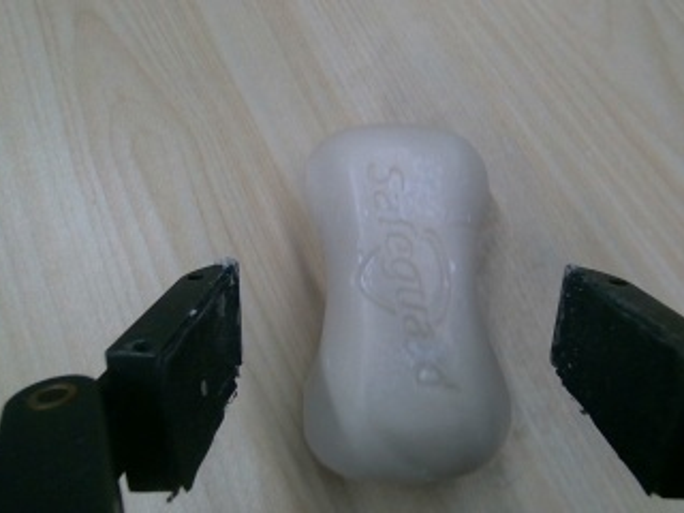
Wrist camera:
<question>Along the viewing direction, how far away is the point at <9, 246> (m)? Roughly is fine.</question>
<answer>0.14m, roughly.</answer>
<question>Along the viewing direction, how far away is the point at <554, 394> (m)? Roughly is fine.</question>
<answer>0.14m or so.</answer>
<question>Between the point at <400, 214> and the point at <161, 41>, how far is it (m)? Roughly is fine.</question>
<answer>Around 0.11m.</answer>
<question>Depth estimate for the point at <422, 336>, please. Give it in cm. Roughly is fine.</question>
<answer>11cm, roughly.</answer>
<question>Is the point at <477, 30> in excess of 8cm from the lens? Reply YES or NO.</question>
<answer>YES</answer>
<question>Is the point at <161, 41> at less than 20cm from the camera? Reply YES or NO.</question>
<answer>YES</answer>
